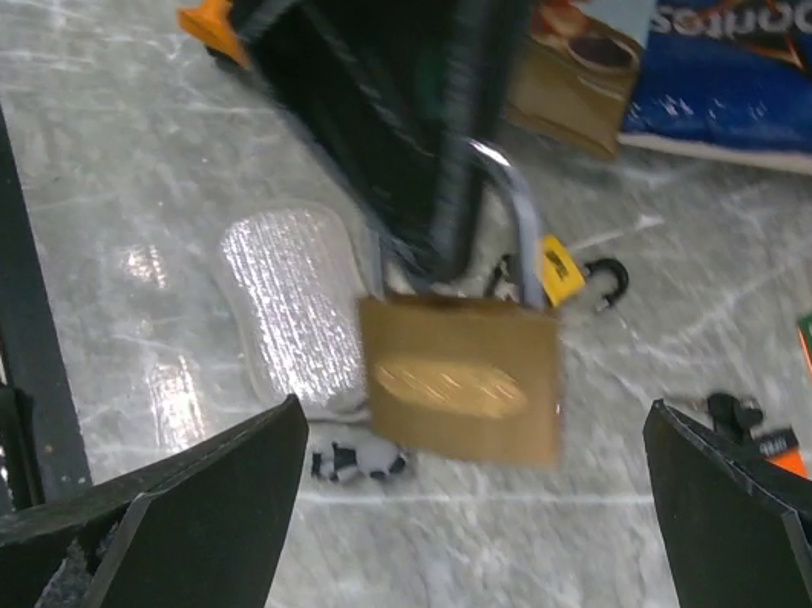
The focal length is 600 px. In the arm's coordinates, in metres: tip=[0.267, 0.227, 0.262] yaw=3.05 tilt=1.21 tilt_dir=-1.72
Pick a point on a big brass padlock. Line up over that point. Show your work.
Big brass padlock: at (463, 371)
Where the gripper would land: (457, 447)
Gap right in the picture: about 0.000 m
Gap up in the picture: about 0.020 m
Picture right, in the arm's axes = (cos(yaw), sin(yaw)) = (cos(3.05), sin(3.05)) = (-0.996, 0.091)
Picture up, in the arm's axes = (-sin(yaw), cos(yaw)) = (-0.091, -0.996)
Move = gap right * picture right + gap up * picture up = 0.000 * (-0.996, 0.091) + 0.020 * (-0.091, -0.996) = (-0.002, -0.020) m
Target = tip + move = (0.267, 0.227) + (-0.002, -0.020) = (0.265, 0.207) m
Length of the move = sqrt((-0.002)^2 + (-0.020)^2) = 0.02010 m
Lined up to begin with (within 0.02 m)? 0.02010 >= 0.02, so no
